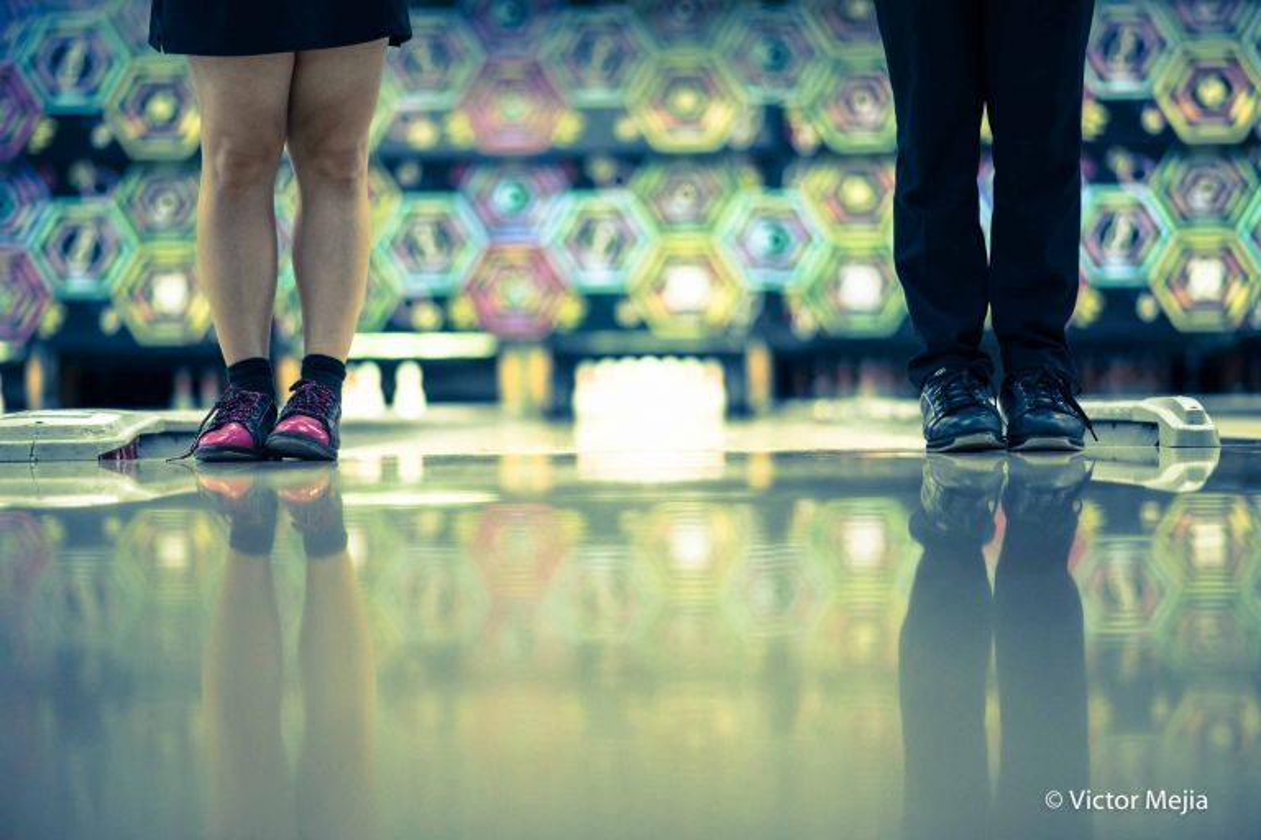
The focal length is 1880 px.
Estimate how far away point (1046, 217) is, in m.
2.950
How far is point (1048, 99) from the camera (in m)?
2.925
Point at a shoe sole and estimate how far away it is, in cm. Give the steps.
Location: (967, 443)
Edges: (926, 445), (1005, 442)
Size in the image = √((1005 − 926)² + (445 − 442)²) = 79 px
True size ≈ 12.0 cm
Distance = focal length × true size ÷ size in the image = 1880 × 12.0 ÷ 79 = 285.6 cm
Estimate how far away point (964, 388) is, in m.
2.894
